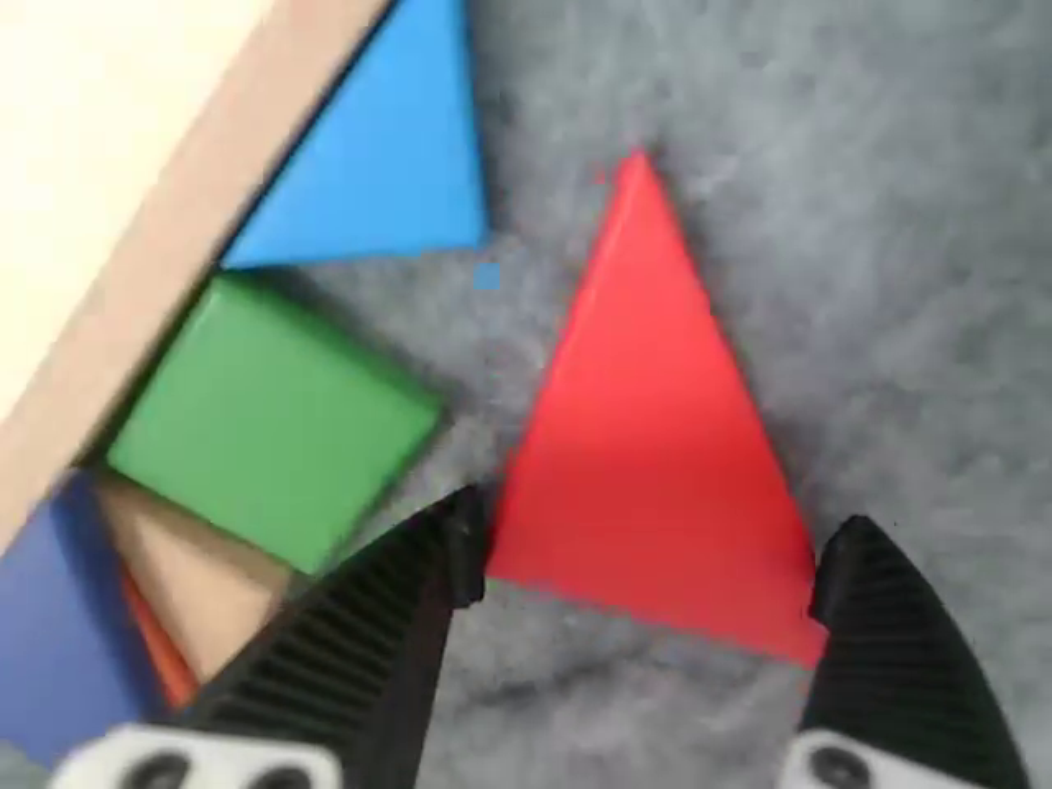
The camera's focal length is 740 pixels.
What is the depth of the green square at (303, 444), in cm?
10.7
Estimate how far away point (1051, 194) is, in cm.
10.6
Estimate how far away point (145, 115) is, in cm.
9.5
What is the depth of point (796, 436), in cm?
12.1
